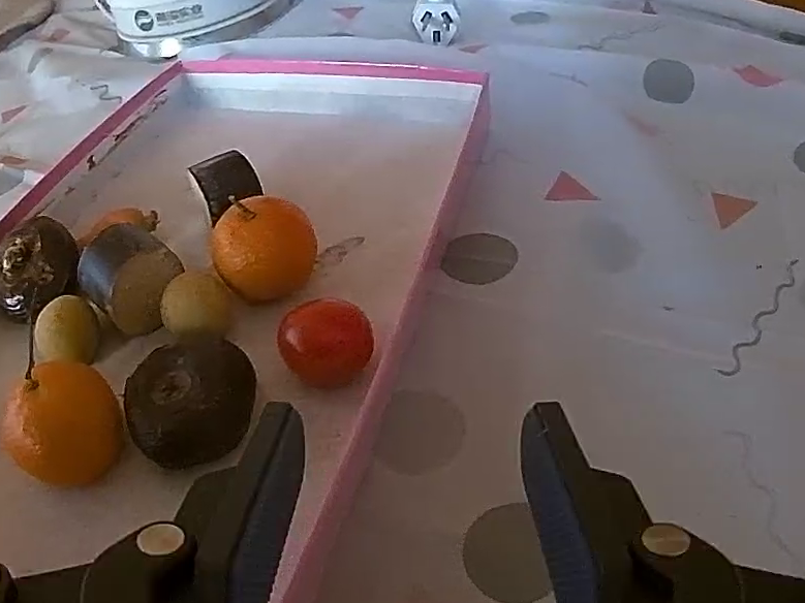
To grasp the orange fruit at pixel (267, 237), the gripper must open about 3.8 centimetres.
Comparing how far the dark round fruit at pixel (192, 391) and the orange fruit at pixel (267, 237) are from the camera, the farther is the orange fruit.
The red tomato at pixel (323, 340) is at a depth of 19.1 centimetres.
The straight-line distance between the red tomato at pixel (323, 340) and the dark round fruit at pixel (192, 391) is 4.3 centimetres.
